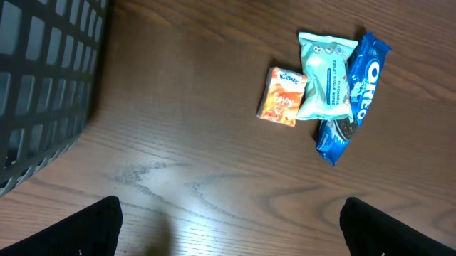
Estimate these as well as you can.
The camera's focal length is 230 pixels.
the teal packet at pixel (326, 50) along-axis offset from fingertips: 25.4 centimeters
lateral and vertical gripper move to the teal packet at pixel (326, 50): right: 13.0 centimeters; up: 3.0 centimeters
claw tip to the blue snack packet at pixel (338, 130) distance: 28.7 centimeters
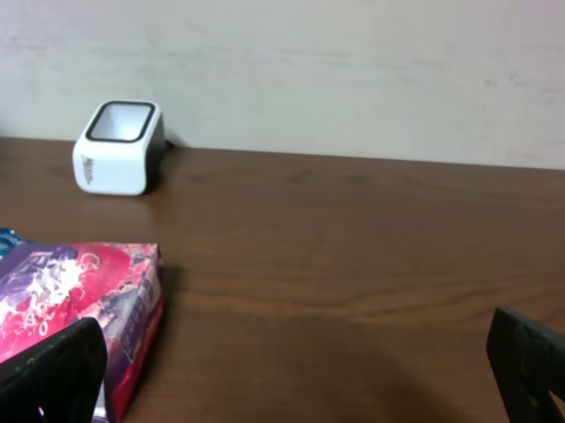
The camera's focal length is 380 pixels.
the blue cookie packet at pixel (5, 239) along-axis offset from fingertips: 22.3 centimeters
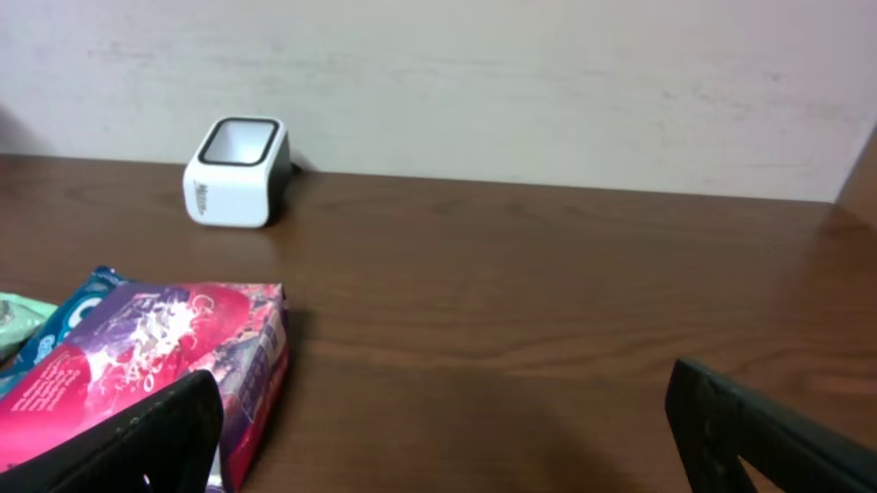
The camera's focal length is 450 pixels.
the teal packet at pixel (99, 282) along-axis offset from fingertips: 21.7 centimeters
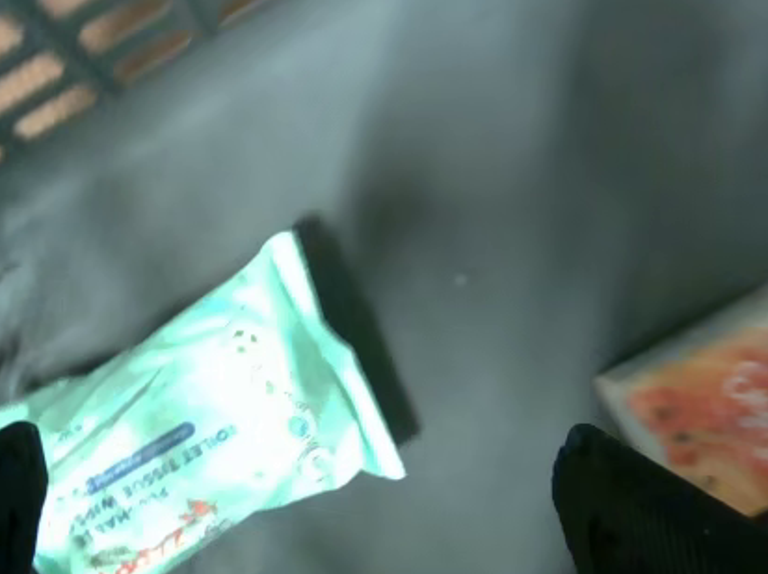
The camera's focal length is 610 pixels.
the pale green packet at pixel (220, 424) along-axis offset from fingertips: 7.4 centimeters
